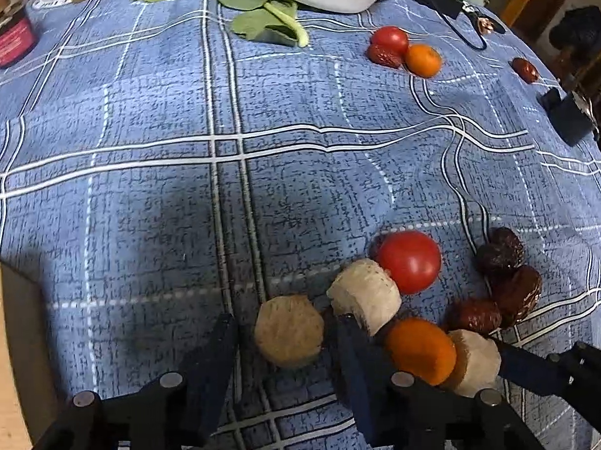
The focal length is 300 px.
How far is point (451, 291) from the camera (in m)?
0.145
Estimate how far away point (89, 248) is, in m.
0.125
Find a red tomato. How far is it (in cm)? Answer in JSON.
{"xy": [408, 261], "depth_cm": 12.4}
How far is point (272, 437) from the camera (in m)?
0.109
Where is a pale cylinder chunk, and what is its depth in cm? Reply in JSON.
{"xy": [474, 361], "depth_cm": 10.6}
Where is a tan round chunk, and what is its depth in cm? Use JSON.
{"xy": [288, 337], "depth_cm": 11.1}
